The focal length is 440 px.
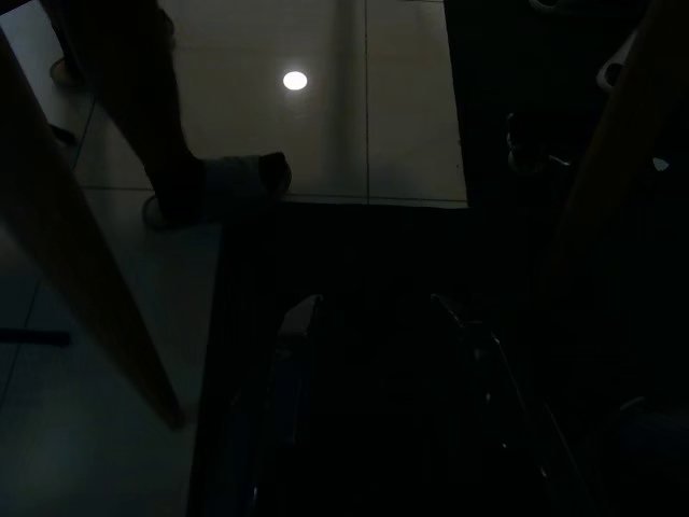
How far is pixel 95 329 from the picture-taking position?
0.363m

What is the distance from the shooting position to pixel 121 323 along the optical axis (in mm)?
374

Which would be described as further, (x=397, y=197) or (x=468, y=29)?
(x=468, y=29)

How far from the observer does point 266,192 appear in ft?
2.682

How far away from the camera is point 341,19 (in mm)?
1068

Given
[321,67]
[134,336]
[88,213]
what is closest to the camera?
[88,213]

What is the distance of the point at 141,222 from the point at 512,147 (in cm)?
72.5

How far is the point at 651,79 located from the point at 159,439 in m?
0.774

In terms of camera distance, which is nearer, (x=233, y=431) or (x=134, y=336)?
(x=233, y=431)

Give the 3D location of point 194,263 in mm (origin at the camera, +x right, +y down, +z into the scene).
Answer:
(-288, 14, 810)

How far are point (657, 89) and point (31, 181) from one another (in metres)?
0.458

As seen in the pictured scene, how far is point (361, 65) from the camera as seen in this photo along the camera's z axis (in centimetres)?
101.2

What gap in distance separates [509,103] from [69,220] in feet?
3.083

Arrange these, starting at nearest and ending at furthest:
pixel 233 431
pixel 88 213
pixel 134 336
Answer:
1. pixel 233 431
2. pixel 88 213
3. pixel 134 336

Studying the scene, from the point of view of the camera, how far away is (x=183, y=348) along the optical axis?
29.38 inches

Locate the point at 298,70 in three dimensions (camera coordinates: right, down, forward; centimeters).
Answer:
(-11.9, -42.5, 100.8)

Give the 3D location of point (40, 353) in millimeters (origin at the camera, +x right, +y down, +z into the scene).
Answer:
(-526, 167, 740)

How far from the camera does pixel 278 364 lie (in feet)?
0.264

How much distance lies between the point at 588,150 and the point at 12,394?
0.911 meters

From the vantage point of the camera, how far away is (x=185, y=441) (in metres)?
0.689

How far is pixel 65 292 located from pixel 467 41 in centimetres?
103.7

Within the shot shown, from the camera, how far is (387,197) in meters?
0.875

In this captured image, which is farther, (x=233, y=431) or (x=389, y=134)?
(x=389, y=134)
